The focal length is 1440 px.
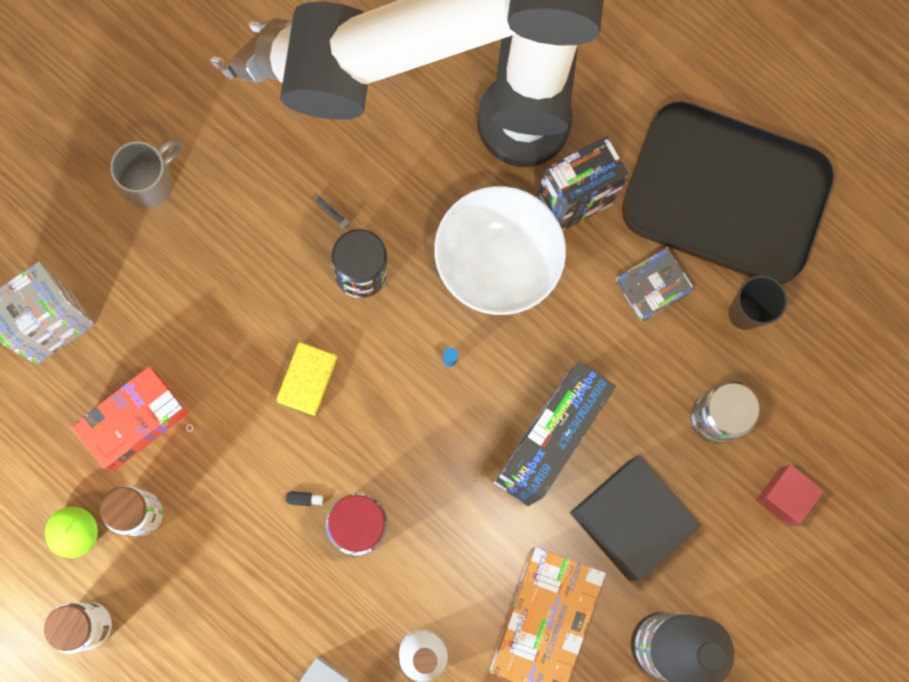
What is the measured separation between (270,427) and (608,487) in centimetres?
47.0

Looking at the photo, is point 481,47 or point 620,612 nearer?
point 620,612

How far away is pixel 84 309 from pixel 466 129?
0.593 metres

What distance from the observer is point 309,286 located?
6.611 feet

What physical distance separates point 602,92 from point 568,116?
21.2 centimetres

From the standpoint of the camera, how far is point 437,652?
177.2 cm

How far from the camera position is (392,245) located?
202.9cm

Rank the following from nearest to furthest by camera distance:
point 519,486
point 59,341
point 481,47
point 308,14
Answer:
1. point 308,14
2. point 519,486
3. point 59,341
4. point 481,47

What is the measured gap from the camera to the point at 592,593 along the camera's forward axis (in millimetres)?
1894

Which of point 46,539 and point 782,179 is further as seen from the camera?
point 782,179

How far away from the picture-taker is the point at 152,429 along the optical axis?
1905mm

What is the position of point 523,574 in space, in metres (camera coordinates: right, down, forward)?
(0.093, 0.314, 1.933)

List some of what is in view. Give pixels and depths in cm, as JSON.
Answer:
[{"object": "jar", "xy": [131, 511], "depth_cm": 182.2}, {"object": "can", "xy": [360, 263], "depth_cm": 191.1}]

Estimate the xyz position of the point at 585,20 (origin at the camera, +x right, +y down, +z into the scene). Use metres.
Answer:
(0.140, -0.342, 1.536)

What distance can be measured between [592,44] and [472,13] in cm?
53.3

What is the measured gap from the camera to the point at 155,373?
1.920 m

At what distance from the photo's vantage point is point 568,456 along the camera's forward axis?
70.14 inches

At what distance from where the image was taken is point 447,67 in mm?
2076
